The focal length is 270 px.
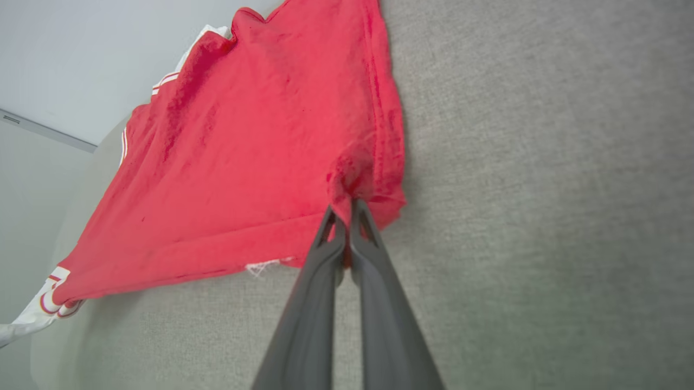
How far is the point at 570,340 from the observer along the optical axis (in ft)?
0.32

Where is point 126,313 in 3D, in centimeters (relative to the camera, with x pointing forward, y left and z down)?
(25.8, 22.0, 12.1)

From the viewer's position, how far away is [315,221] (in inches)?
6.28

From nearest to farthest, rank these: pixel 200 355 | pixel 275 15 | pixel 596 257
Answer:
pixel 596 257 → pixel 200 355 → pixel 275 15

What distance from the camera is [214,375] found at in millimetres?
184

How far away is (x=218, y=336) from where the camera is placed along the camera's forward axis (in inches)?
7.40

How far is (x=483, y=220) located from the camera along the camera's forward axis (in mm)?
124

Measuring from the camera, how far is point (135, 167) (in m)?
0.33

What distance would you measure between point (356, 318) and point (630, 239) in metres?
0.12

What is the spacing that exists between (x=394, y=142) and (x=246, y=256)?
0.408 ft

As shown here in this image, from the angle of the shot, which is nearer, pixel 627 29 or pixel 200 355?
pixel 627 29

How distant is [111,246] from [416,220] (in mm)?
328

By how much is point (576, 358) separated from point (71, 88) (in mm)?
1044

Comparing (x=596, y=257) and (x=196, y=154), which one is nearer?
(x=596, y=257)

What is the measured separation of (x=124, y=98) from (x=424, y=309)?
3.009 feet

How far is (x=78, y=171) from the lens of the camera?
2.792 ft

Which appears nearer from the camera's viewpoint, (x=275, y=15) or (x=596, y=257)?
(x=596, y=257)

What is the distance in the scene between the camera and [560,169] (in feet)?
0.38

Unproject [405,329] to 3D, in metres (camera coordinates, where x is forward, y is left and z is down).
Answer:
(0.058, -0.013, 0.030)

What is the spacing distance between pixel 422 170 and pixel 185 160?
241 millimetres

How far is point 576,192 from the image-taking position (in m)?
0.11

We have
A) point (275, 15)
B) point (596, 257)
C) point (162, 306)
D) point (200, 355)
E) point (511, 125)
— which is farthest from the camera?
point (275, 15)

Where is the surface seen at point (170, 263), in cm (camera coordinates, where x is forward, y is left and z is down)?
(22.0, 14.7, 6.0)
